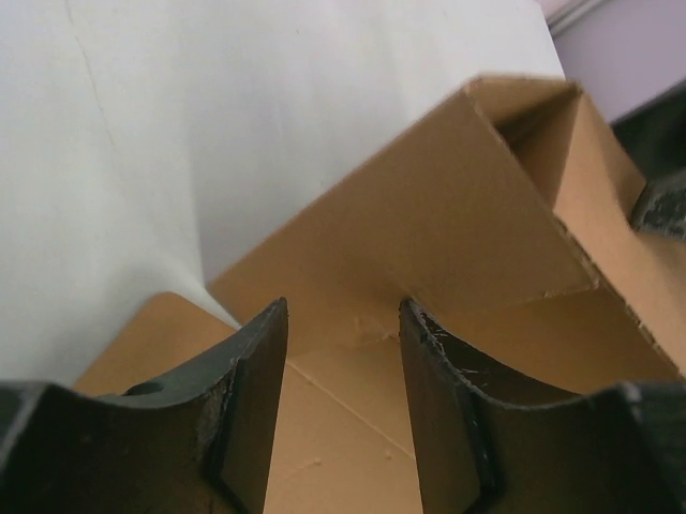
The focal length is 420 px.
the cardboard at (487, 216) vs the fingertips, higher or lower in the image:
higher
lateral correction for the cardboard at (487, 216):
right
